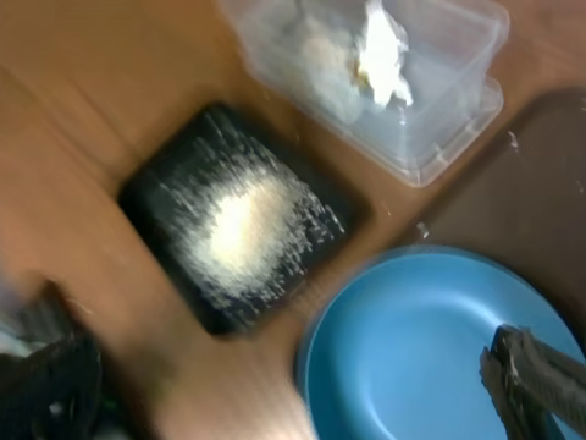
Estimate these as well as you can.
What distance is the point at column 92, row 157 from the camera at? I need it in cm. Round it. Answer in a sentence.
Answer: The camera sees the point at column 92, row 157 at a depth of 58 cm.
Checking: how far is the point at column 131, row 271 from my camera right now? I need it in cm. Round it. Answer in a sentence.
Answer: Looking through the camera, the point at column 131, row 271 is about 47 cm away.
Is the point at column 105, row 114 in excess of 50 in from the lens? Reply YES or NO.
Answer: NO.
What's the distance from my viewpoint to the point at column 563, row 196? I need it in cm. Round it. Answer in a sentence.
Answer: Seen from the camera, the point at column 563, row 196 lies at a depth of 36 cm.
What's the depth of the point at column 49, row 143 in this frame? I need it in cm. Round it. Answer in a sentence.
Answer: The distance from the camera to the point at column 49, row 143 is 62 cm.
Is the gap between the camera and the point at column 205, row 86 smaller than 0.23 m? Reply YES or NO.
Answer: NO.
